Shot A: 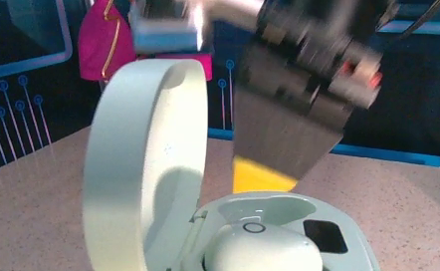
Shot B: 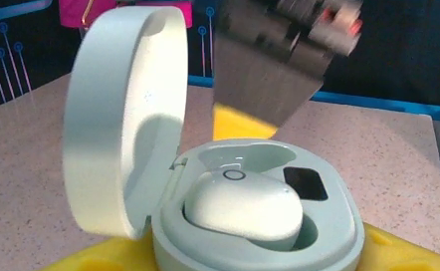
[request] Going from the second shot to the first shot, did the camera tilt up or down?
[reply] Up.
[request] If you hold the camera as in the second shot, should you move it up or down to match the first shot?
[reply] Up.
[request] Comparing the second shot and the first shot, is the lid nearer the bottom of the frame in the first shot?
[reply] Yes.
